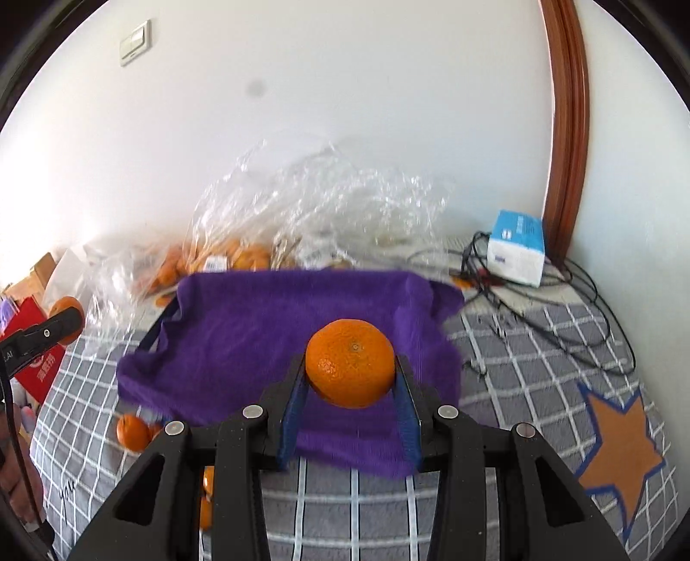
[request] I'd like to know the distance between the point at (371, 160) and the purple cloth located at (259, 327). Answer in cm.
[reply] 31.1 cm.
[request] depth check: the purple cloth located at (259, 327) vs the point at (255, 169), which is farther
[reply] The point at (255, 169).
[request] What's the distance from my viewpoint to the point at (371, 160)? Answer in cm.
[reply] 39.9 cm.
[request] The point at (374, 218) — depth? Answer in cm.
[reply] 38.5 cm.
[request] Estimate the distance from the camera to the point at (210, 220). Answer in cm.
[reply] 40.6 cm.
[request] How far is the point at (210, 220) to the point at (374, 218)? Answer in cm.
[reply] 28.1 cm.
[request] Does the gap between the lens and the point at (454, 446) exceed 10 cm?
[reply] No.
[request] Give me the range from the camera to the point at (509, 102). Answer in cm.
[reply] 31.1 cm.
